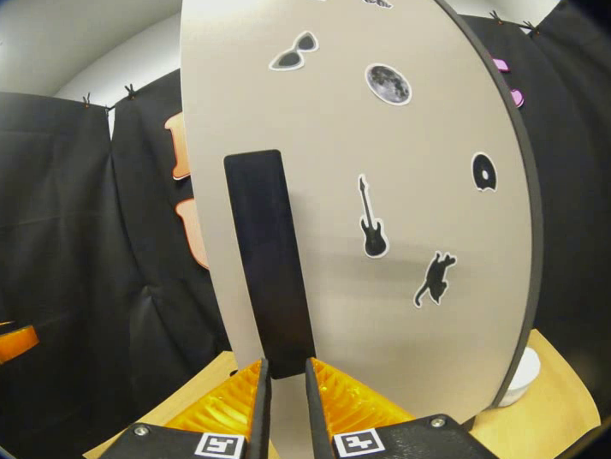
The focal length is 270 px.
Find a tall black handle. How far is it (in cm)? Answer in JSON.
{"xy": [270, 256], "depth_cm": 12.8}
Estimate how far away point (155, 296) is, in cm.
53.6
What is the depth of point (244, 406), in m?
0.086
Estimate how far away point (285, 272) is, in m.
0.130
